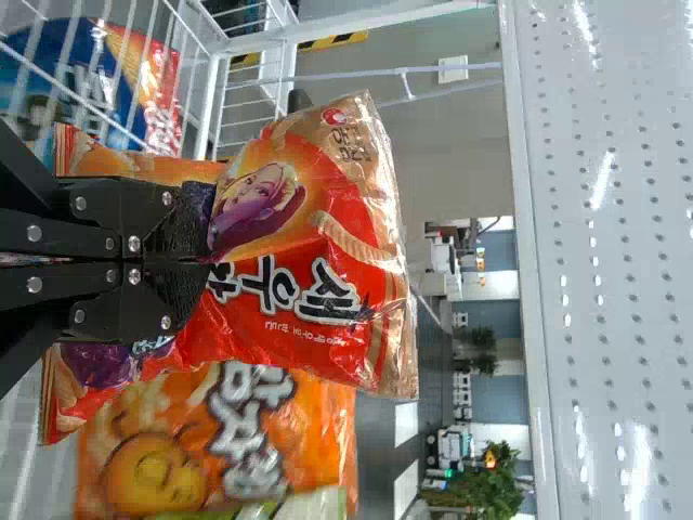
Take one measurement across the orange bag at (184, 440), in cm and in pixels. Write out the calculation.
Actual span ~ 21.0 cm
Edge pixels: (78, 444), (354, 435)
Span in pixels = sqrt((354 - 78)**2 + (444 - 435)**2) = 276 px
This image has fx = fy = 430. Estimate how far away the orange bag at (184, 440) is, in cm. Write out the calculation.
Depth = focal length * actual span / span in pixels = 430 * 21.0 / 276 = 32.7 cm
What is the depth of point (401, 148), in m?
1.739
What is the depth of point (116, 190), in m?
0.119
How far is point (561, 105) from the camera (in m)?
0.379
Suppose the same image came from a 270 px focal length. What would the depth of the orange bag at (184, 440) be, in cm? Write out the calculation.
Depth = focal length * actual span / span in pixels = 270 * 21.0 / 276 = 20.5 cm
